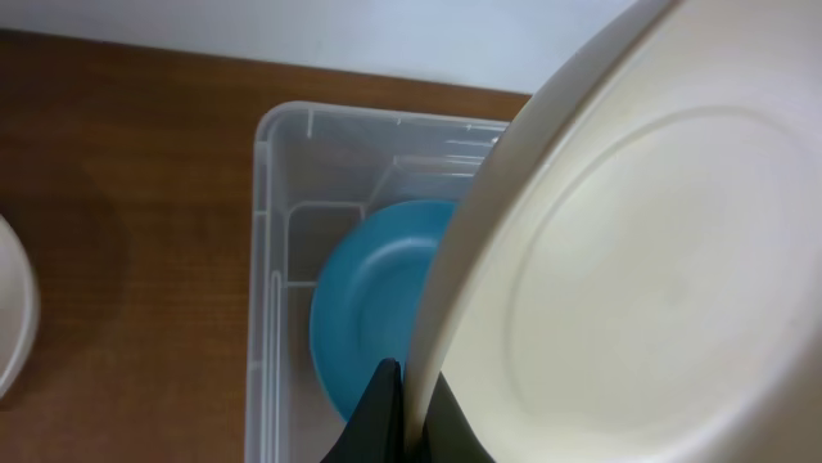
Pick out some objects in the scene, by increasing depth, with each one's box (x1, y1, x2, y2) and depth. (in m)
1. clear plastic bin: [245, 103, 507, 463]; 0.322 m
2. blue bowl: [310, 201, 456, 421]; 0.351 m

